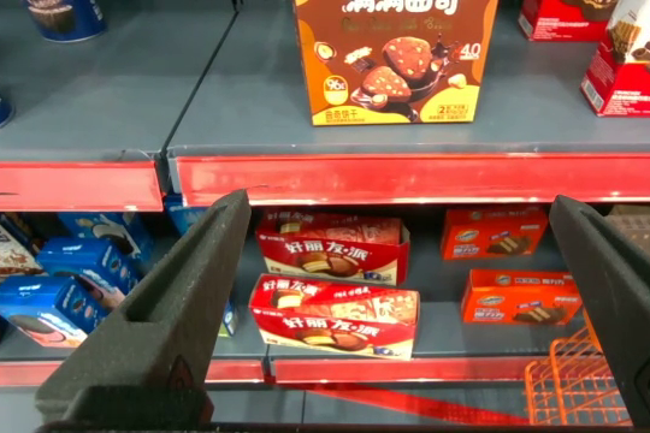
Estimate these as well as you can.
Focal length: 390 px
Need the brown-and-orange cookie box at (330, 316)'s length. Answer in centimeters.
I'd guess 21.9 centimeters.
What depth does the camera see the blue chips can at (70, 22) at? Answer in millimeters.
Approximately 395 millimeters.
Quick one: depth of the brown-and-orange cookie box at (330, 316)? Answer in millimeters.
Somewhere near 507 millimeters.
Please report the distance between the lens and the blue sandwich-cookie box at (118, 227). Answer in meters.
Looks like 0.588 meters.
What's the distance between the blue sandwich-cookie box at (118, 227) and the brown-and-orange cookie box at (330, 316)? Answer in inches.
Roughly 14.1 inches in a straight line.
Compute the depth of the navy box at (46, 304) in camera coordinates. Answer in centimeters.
The navy box at (46, 304) sits about 50.0 centimeters away.
